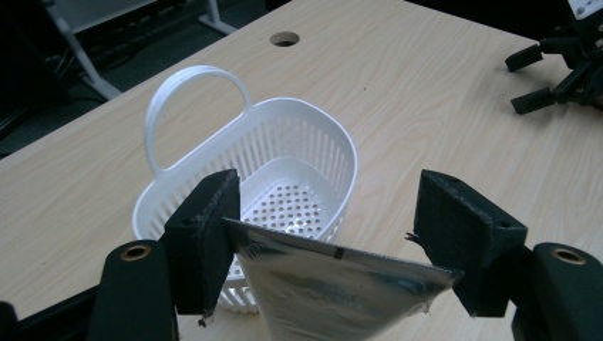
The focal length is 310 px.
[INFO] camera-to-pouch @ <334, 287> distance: 7.7 centimetres
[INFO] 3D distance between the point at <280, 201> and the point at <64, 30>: 148.7 centimetres
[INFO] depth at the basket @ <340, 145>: 24.8 centimetres
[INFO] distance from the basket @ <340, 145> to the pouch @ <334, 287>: 17.9 centimetres
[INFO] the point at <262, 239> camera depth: 7.3 centimetres
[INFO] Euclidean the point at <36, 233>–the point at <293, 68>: 36.6 centimetres
